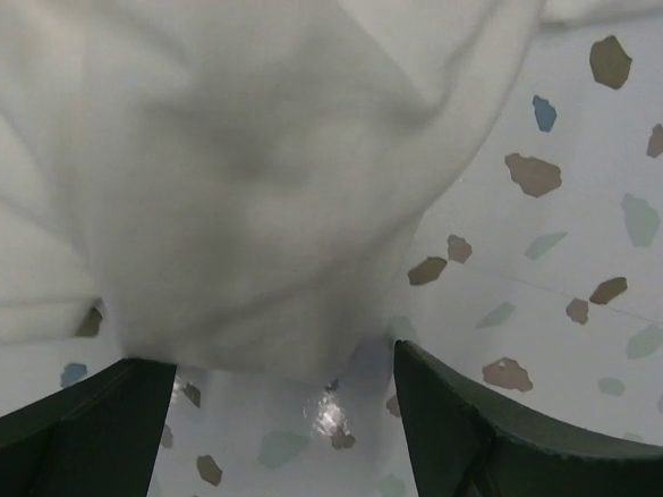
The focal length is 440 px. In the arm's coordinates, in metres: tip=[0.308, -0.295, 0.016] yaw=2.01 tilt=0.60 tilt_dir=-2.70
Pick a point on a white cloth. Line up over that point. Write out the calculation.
White cloth: pixel (223, 169)
Going straight down, the gripper lands at: (283, 349)
Error right in the image ≈ -0.013 m
Error up in the image ≈ 0.059 m
Image right, in the arm's axes = (cos(yaw), sin(yaw)) = (cos(2.01), sin(2.01)) = (-0.425, 0.905)
Image up, in the arm's axes = (-sin(yaw), cos(yaw)) = (-0.905, -0.425)
Move = error right × image right + error up × image up = -0.013 × (-0.425, 0.905) + 0.059 × (-0.905, -0.425) = (-0.048, -0.037) m
New position = tip + move = (0.308, -0.295) + (-0.048, -0.037) = (0.260, -0.332) m
Distance to move = √((-0.048)² + (-0.037)²) = 0.061 m
Lined up to begin with (within 0.02 m)? 0.061 ≥ 0.02, so no
